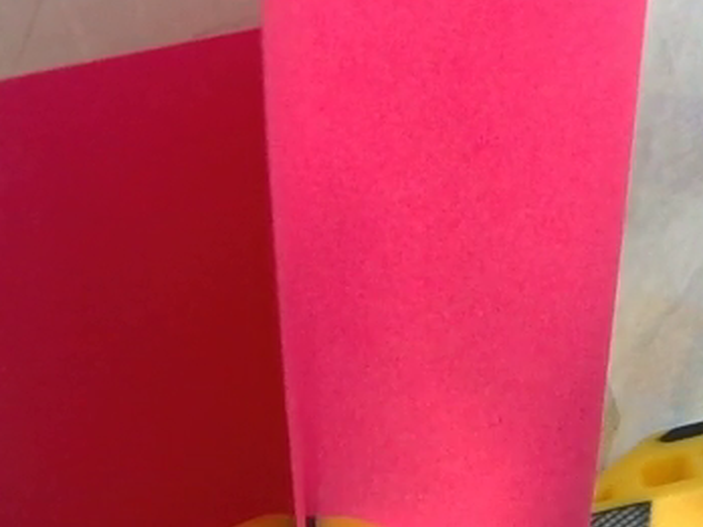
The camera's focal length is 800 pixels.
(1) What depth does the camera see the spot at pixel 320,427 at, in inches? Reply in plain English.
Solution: The depth is 3.8 inches.
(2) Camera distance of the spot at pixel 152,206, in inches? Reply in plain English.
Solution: Estimated at 2.9 inches.
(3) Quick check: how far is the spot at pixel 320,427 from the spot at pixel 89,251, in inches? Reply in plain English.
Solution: About 1.5 inches apart.
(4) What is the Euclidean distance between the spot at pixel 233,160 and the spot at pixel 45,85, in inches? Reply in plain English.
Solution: roughly 0.8 inches
